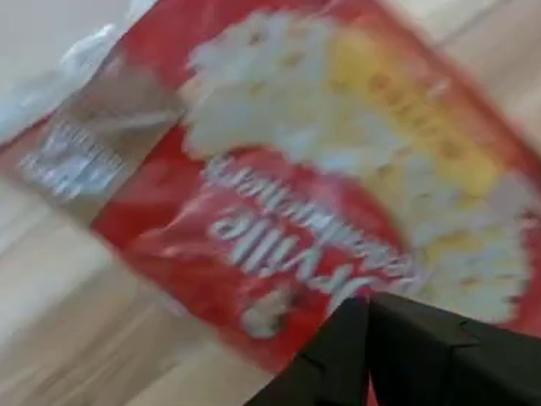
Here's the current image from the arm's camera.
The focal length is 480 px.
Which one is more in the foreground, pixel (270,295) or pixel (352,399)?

Pixel (352,399)

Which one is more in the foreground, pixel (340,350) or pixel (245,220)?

Pixel (340,350)

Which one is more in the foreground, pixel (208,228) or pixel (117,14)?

Pixel (208,228)

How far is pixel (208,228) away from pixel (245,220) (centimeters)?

Around 1.0 cm

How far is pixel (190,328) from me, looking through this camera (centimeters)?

Around 14.3 cm

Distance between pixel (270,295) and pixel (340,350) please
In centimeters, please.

Around 5.5 cm

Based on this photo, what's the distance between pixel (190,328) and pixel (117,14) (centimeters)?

Around 9.5 cm

